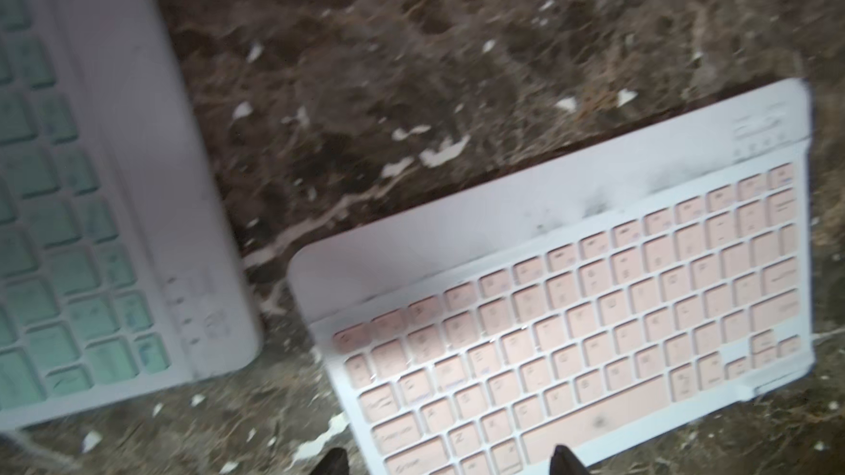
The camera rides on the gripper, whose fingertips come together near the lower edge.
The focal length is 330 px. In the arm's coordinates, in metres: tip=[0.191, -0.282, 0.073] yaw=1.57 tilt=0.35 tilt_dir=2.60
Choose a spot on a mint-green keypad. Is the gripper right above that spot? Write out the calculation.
Mint-green keypad: at (109, 357)
Where the gripper would land: (423, 371)
Gap right in the picture ≈ -0.126 m
Gap up in the picture ≈ 0.016 m
Picture right, in the arm's axes = (cos(yaw), sin(yaw)) = (cos(1.57), sin(1.57)) = (0.001, 1.000)
Picture up, in the arm's axes = (-sin(yaw), cos(yaw)) = (-1.000, 0.001)
Move = gap right * picture right + gap up * picture up = -0.126 * (0.001, 1.000) + 0.016 * (-1.000, 0.001) = (-0.016, -0.126) m
Target = tip + move = (0.191, -0.282) + (-0.016, -0.126) = (0.175, -0.408) m
Distance to move = sqrt((-0.016)^2 + (-0.126)^2) = 0.127 m
Lined up (within 0.02 m)? 0.127 >= 0.02, so no
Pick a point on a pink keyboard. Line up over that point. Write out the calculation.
Pink keyboard: at (516, 364)
Where the gripper would land: (423, 371)
Gap right in the picture ≈ 0.046 m
Gap up in the picture ≈ 0.000 m
Picture right, in the arm's axes = (cos(yaw), sin(yaw)) = (cos(1.57), sin(1.57)) = (0.001, 1.000)
Picture up, in the arm's axes = (-sin(yaw), cos(yaw)) = (-1.000, 0.001)
Move = gap right * picture right + gap up * picture up = 0.046 * (0.001, 1.000) + 0.000 * (-1.000, 0.001) = (0.000, 0.046) m
Target = tip + move = (0.191, -0.282) + (0.000, 0.046) = (0.191, -0.236) m
Distance to move = sqrt(0.000^2 + 0.046^2) = 0.046 m
Lined up to begin with (within 0.02 m)? 0.046 >= 0.02, so no
